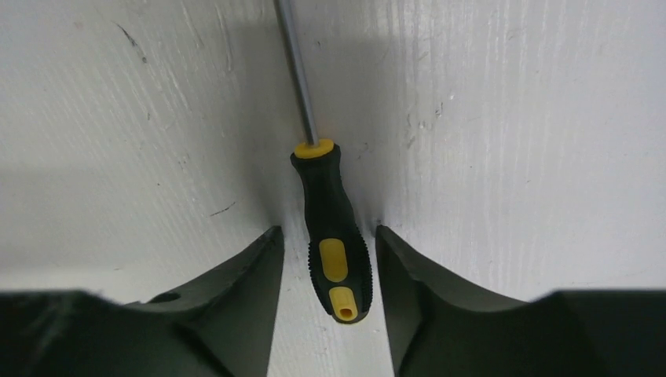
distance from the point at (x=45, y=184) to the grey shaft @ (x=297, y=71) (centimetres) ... 11.5
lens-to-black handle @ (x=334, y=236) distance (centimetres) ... 12.8
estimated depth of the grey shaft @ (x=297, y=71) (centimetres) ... 11.5
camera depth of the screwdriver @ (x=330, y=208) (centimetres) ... 12.6
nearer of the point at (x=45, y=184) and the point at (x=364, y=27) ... point at (x=364, y=27)
